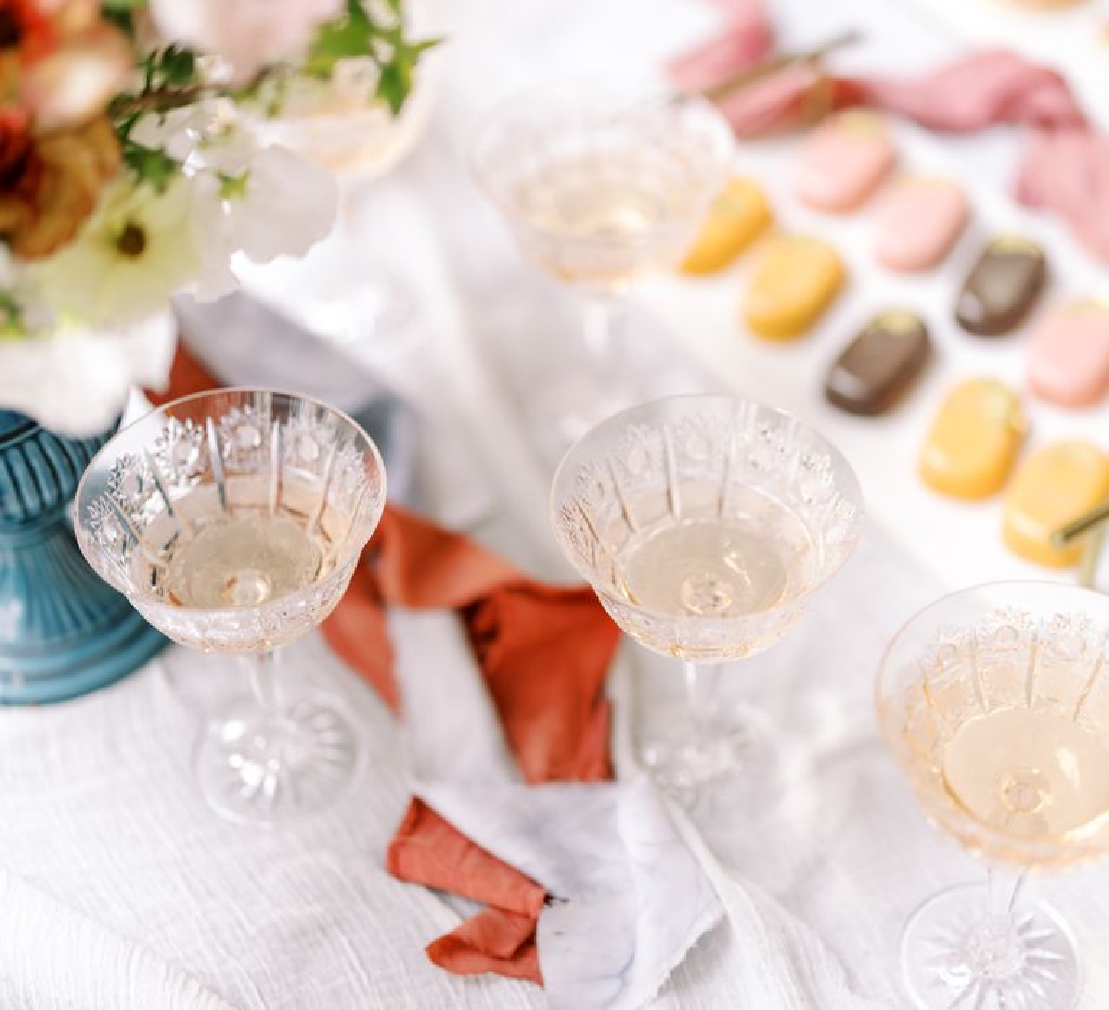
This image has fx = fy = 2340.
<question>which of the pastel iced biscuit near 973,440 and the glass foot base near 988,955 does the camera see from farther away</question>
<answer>The pastel iced biscuit sits farther back.</answer>
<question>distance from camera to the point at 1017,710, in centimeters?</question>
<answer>Depth: 72.7 cm.</answer>
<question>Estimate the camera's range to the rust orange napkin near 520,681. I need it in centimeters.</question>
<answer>82.6 cm or so.</answer>
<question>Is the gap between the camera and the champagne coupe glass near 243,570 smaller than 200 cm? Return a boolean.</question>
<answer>true</answer>
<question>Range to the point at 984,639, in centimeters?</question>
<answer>It's 73.1 cm away.</answer>
